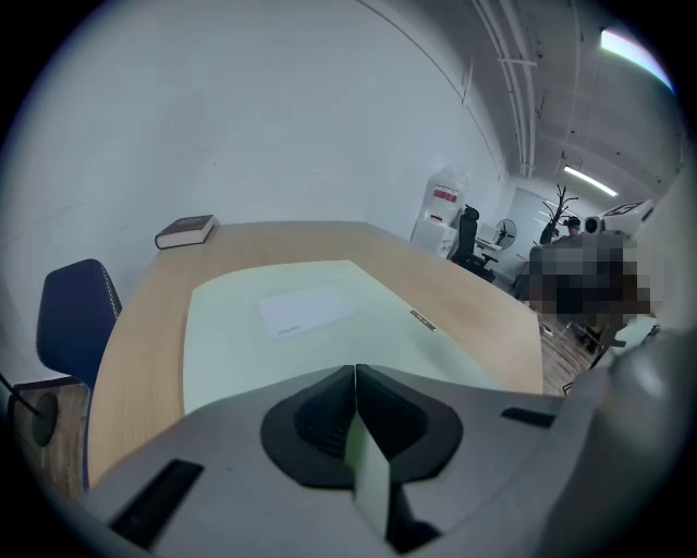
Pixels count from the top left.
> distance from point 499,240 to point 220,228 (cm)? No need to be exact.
358 centimeters
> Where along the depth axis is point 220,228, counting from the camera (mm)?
531 millimeters
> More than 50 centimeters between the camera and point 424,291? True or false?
false
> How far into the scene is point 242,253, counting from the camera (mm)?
393 millimeters
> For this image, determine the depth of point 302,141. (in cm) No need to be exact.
58 centimeters
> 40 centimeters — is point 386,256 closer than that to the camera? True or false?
false
